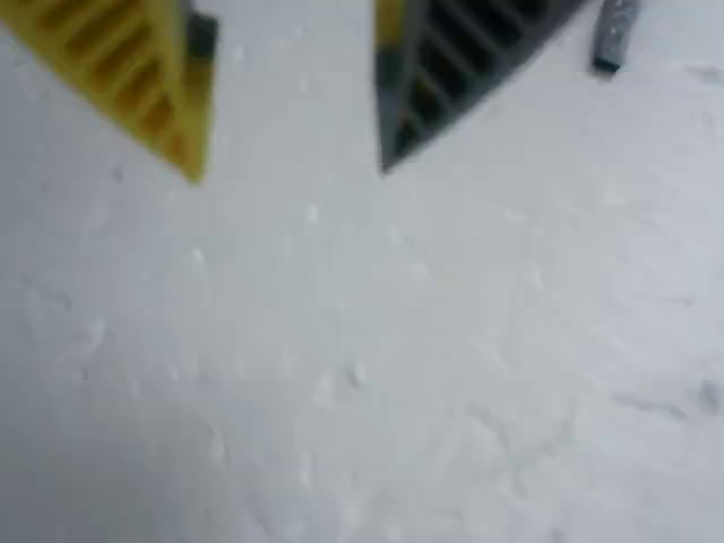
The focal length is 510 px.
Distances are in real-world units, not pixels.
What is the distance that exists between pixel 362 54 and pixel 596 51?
0.289ft

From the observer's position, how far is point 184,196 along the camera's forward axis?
206 mm

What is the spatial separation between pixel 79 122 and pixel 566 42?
190mm

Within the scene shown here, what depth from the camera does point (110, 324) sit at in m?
0.215

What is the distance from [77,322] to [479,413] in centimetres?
17.3

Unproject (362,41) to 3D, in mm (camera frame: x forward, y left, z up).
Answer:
(195, 0, 87)

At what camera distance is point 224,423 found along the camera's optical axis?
0.220m

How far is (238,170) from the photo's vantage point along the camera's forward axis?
7.97 inches

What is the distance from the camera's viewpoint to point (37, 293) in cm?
21.5

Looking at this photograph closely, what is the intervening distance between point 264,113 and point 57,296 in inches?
4.56

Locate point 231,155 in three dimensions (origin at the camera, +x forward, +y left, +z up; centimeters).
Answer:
(20.2, 5.1, 4.6)

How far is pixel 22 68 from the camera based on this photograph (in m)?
0.200

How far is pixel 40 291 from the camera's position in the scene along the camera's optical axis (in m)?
0.214

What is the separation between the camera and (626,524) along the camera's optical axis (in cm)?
21.9
